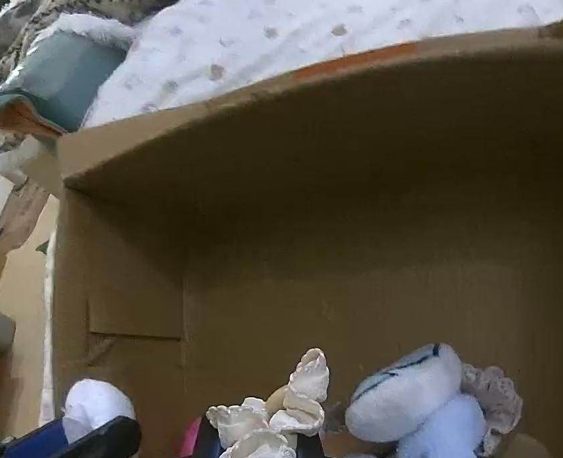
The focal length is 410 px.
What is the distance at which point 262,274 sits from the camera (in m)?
0.25

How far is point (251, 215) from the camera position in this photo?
26.1 cm

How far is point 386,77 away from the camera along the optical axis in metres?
0.13

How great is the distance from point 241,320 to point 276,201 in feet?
0.25

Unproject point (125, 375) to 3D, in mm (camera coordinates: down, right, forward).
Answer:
(82, -91, 213)

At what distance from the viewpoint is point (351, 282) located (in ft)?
0.73

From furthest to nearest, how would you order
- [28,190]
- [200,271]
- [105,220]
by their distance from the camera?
[28,190] → [200,271] → [105,220]

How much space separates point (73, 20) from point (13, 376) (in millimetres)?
1339

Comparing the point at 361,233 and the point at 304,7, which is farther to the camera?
the point at 304,7

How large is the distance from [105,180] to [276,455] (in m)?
0.17

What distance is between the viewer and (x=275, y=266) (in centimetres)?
24.6

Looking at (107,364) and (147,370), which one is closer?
(107,364)

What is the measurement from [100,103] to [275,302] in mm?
401

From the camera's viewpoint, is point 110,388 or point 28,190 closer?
point 110,388

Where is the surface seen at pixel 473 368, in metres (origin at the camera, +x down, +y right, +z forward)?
(0.061, 0.092, 0.170)

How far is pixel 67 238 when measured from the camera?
19.6 cm

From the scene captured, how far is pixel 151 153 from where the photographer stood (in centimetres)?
18.1

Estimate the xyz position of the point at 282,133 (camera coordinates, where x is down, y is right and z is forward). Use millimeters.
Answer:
(-41, 1, 174)

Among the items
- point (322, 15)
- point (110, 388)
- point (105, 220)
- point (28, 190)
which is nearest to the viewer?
point (110, 388)

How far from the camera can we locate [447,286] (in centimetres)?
19.8

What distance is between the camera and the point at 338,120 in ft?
0.54

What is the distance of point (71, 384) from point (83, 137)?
0.454ft

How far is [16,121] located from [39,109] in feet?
0.12
